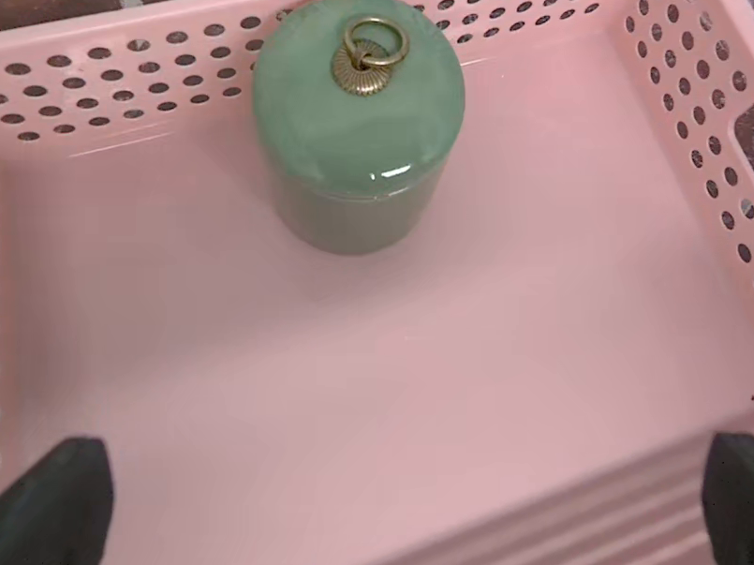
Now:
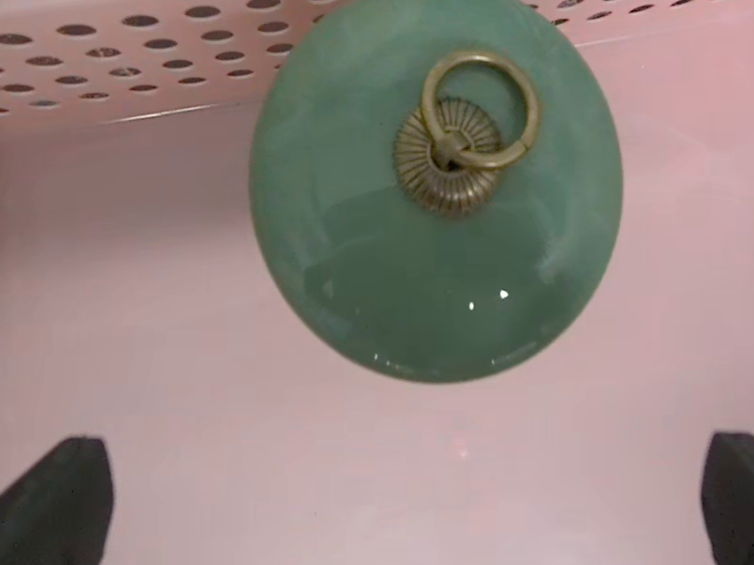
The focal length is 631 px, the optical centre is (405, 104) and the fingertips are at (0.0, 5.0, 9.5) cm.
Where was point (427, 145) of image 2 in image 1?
[349, 59]
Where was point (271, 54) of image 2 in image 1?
[251, 72]
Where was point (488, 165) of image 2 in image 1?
[382, 64]
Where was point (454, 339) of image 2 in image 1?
[371, 165]
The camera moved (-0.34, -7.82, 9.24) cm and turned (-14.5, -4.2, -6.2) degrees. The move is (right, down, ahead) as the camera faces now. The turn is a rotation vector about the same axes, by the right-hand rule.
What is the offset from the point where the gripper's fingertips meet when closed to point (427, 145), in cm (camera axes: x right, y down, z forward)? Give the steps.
In image 1: (349, 59)
Lens distortion: small
Without the rotation = (349, 59) rotated by (14.5, 4.2, 6.2) degrees = (408, -111)
Shift in y = -111 - 145 = -256 px
Pixels from centre = -111 - 104 = -215 px
Depth = (focal length * move down - pixels from centre * move ahead) / shift = (631 * (-7.82) - (-215) * 9.24) / (-256) = (-4934.42 - (-1986.6)) / (-256) = -2947.82 / (-256) = 11.5 cm
Right of the camera = (x - centre x) * depth / focal length = (427 - 405) * 11.5 / 631 = 0.4 cm
Down from the camera = (y - centre y) * depth / focal length = (145 - 104) * 11.5 / 631 = 0.7 cm
Offset = (right, down, depth) - fingertips = (0.4, 0.7, 11.5) - (0.0, 5.0, 9.5) = (0.4, -4.3, 2.0) cm
Between the fingers? no
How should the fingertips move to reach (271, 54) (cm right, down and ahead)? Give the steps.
In image 1: (251, 72)
Lens distortion: small
Without the rotation = (251, 72) rotated by (14.5, 4.2, 6.2) degrees = (306, -107)
Shift in y = -107 - 54 = -161 px
Pixels from centre = -107 - 104 = -211 px
Depth = (focal length * move down - pixels from centre * move ahead) / shift = (631 * (-7.82) - (-211) * 9.24) / (-161) = (-4934.42 - (-1949.64)) / (-161) = -2984.78 / (-161) = 18.5 cm
Right of the camera = (x - centre x) * depth / focal length = (271 - 405) * 18.5 / 631 = -3.9 cm
Down from the camera = (y - centre y) * depth / focal length = (54 - 104) * 18.5 / 631 = -1.5 cm
Offset = (right, down, depth) - fingertips = (-3.9, -1.5, 18.5) - (0.0, 5.0, 9.5) = (-3.9, -6.5, 9.0) cm
Between the fingers? no
